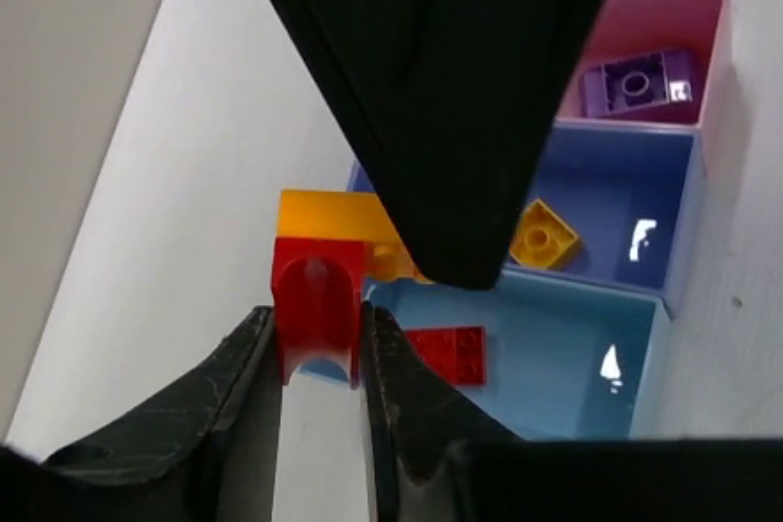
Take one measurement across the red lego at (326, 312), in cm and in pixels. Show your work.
Physical span ≈ 1.5 cm
Opposite edges: (276, 310), (359, 314)
Span in pixels = √((359 - 276)² + (314 - 310)²) = 83 px
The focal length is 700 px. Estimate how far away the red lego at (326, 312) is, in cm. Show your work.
Depth = focal length · physical span / span in pixels = 700 · 1.5 / 83 = 12.7 cm
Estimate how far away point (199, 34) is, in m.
0.582
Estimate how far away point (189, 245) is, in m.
0.524
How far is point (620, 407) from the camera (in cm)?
34.6
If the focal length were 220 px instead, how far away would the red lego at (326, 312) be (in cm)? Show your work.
Depth = focal length · physical span / span in pixels = 220 · 1.5 / 83 = 4.0 cm
